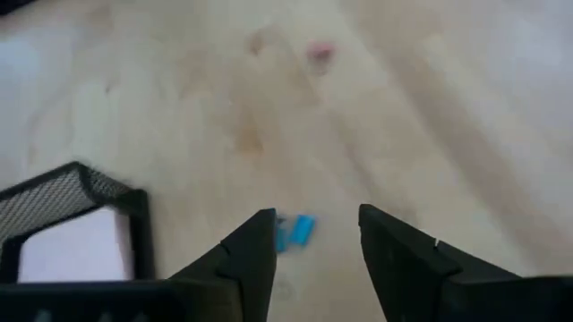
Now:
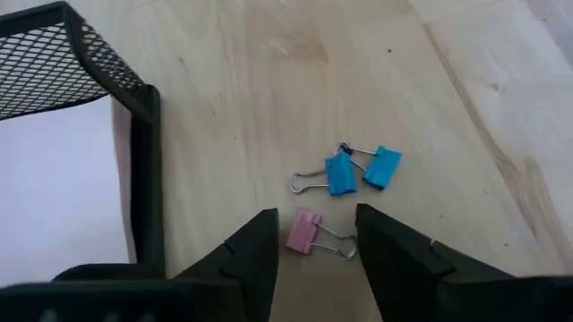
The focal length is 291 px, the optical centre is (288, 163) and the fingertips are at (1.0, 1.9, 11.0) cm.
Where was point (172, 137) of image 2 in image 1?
[159, 223]
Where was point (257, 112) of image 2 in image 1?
[217, 196]
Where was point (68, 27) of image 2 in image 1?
[79, 172]
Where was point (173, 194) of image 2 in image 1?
[163, 266]
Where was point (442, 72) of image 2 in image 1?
[344, 148]
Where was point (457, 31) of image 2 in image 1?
[353, 115]
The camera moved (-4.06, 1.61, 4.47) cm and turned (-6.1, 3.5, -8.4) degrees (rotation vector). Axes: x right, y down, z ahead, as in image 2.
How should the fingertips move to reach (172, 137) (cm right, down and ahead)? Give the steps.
Match in image 1: (159, 223)
Lens distortion: small
With the camera's turn undone = (159, 223) rotated by (6.1, -3.5, 8.4) degrees = (134, 172)
Disparity in x = 134 − 172 = -38 px
Pixels from centre = 134 − 288 = -154 px
Depth = (focal length × move right − pixels from centre × move ahead) ÷ disparity = (291 × (-4.06) − (-154) × 4.47) ÷ (-38) = (-1181.46 − (-688.38)) ÷ (-38) = -493.08 ÷ (-38) = 13.0 cm
Right of the camera = (x − centre x) × depth ÷ focal length = (172 − 288) × 13.0 ÷ 291 = -5.2 cm
Down from the camera = (y − centre y) × depth ÷ focal length = (137 − 163) × 13.0 ÷ 291 = -1.2 cm
From the fingertips = (right, down, depth) − fingertips = (-5.2, -1.2, 13.0) − (1.0, 1.9, 11.0) = (-6.2, -3.1, 2.0) cm
Between the fingers? no
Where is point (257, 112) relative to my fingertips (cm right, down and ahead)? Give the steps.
Match in image 1: (217, 196)
Lens distortion: small
With the camera's turn undone = (217, 196) rotated by (6.1, -3.5, 8.4) degrees = (196, 153)
Disparity in x = 196 − 257 = -61 px
Pixels from centre = 196 − 288 = -92 px
Depth = (focal length × move right − pixels from centre × move ahead) ÷ disparity = (291 × (-4.06) − (-92) × 4.47) ÷ (-61) = (-1181.46 − (-411.24)) ÷ (-61) = -770.22 ÷ (-61) = 12.6 cm
Right of the camera = (x − centre x) × depth ÷ focal length = (257 − 288) × 12.6 ÷ 291 = -1.3 cm
Down from the camera = (y − centre y) × depth ÷ focal length = (112 − 163) × 12.6 ÷ 291 = -2.2 cm
From the fingertips = (right, down, depth) − fingertips = (-1.3, -2.2, 12.6) − (1.0, 1.9, 11.0) = (-2.3, -4.1, 1.6) cm
Between the fingers? no
